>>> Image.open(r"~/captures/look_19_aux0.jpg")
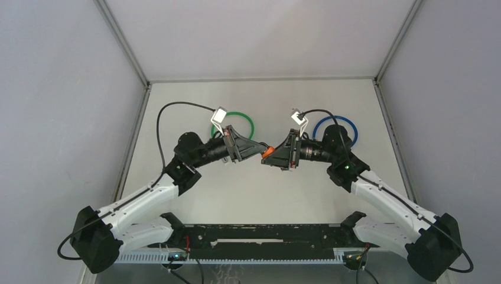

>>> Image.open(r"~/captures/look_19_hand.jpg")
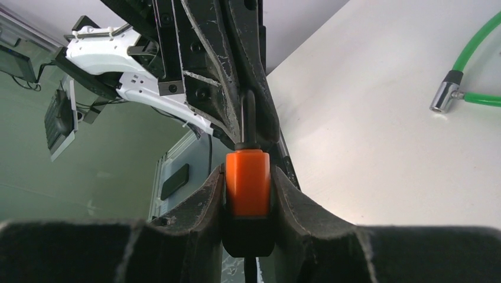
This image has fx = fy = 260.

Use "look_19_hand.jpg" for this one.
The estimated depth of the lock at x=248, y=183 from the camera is 110mm.
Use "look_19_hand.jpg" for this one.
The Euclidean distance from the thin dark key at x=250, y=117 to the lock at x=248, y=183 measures 29mm.
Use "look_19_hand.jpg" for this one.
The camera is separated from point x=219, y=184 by 112mm.
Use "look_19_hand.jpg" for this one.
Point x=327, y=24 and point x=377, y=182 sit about 444mm from each other.
